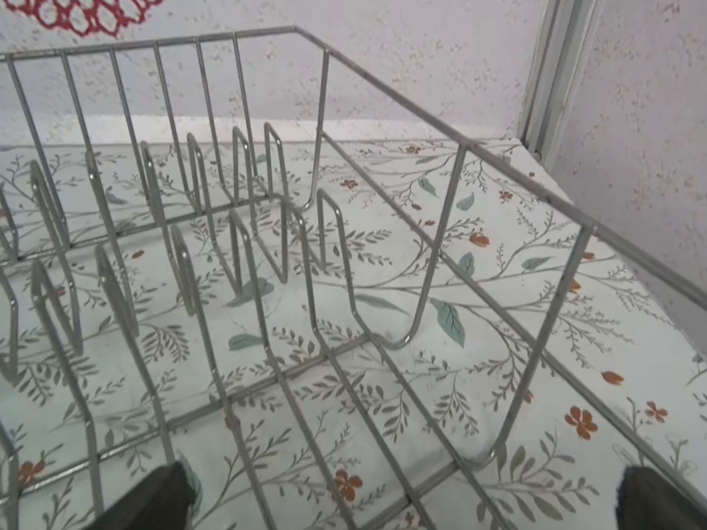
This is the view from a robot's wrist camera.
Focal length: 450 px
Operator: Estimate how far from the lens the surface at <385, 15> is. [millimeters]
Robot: approximately 441 mm
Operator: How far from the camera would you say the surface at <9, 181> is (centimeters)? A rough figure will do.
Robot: approximately 40 cm
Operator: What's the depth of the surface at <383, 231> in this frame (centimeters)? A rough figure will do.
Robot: approximately 35 cm
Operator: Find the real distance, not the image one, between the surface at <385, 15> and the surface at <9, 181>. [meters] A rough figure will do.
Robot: approximately 0.36 m
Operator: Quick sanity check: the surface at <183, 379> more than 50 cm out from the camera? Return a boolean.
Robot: false
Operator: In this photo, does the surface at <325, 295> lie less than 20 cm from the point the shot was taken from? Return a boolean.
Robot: false
